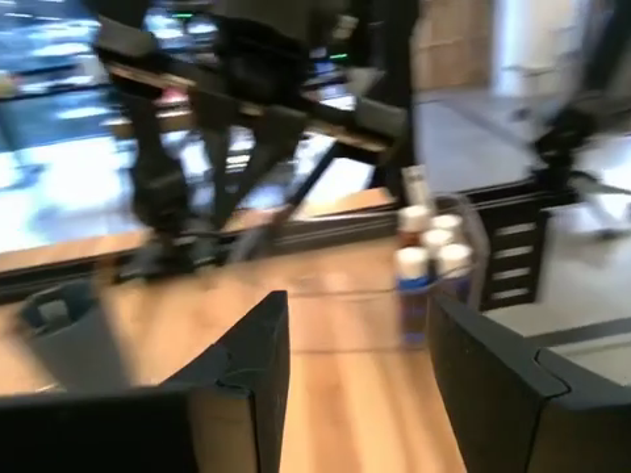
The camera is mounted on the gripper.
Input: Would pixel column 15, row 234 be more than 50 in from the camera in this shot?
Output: yes
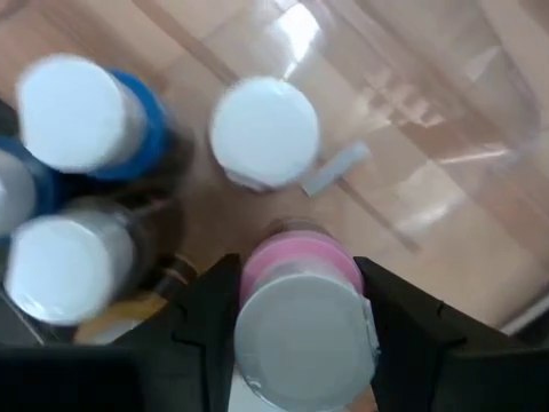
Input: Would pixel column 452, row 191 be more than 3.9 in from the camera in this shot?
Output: yes
